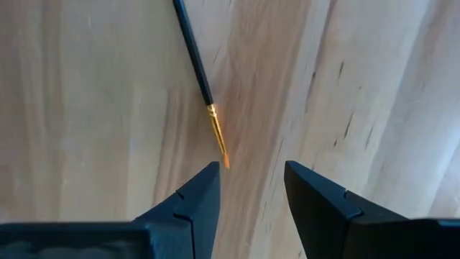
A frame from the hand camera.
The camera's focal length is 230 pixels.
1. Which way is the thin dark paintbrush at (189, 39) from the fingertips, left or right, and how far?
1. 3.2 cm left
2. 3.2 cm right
1
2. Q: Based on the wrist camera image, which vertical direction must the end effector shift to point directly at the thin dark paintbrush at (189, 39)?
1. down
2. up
2
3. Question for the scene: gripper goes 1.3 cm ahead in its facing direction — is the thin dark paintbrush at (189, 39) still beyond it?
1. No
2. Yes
2
